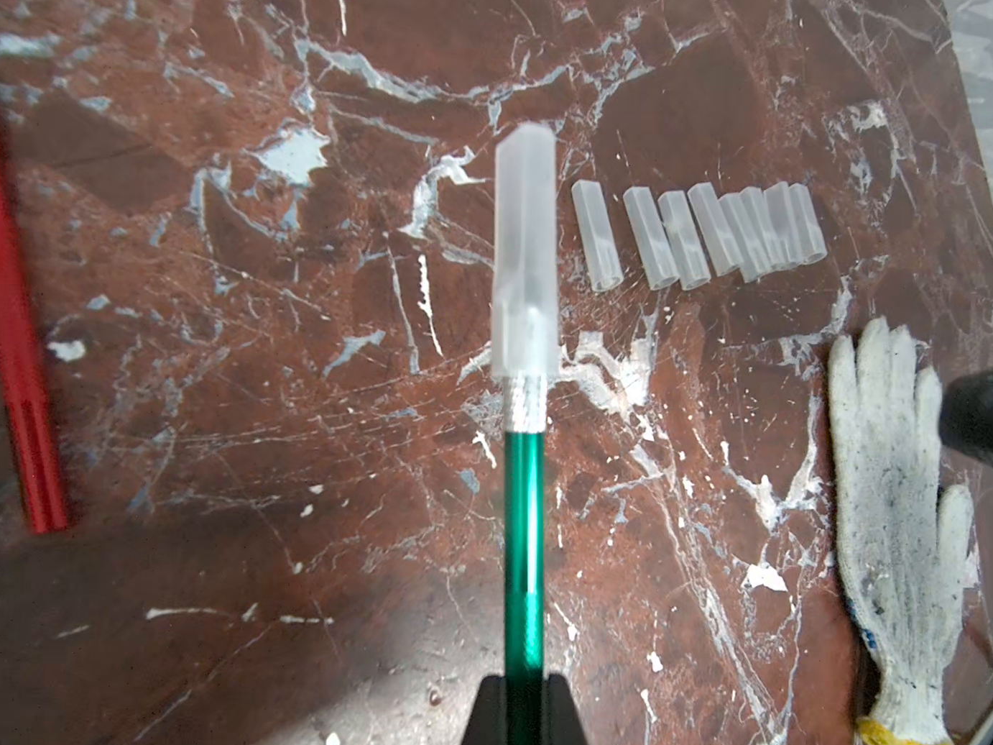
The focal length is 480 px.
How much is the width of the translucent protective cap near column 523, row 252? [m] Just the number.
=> 0.011
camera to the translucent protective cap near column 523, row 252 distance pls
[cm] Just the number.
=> 8.2
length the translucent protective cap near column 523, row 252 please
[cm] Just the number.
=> 4.2
